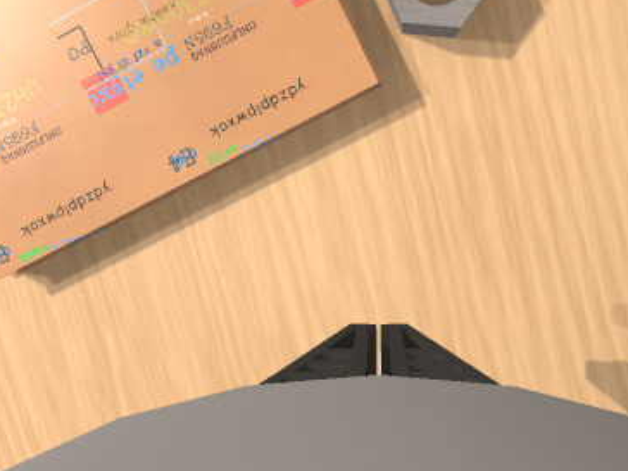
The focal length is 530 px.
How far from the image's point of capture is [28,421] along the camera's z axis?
8.86 inches

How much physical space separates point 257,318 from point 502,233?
0.311 feet

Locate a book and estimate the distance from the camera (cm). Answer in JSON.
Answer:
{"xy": [113, 43], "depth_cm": 18.0}

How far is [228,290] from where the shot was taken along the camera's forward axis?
0.204 meters

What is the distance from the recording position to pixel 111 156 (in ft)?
0.613

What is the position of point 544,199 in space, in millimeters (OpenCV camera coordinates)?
(81, -13, 181)

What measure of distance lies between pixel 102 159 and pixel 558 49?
0.160 m

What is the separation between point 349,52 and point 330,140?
33 millimetres

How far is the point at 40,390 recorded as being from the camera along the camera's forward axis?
0.222 m

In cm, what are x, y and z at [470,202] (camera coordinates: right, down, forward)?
(5.6, -1.2, 18.5)

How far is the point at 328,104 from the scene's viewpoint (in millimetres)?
173

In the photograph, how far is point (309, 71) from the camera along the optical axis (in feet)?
0.565

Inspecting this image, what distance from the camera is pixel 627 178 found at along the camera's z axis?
176 millimetres

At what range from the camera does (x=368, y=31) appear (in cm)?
18.1

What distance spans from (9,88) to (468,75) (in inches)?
6.15
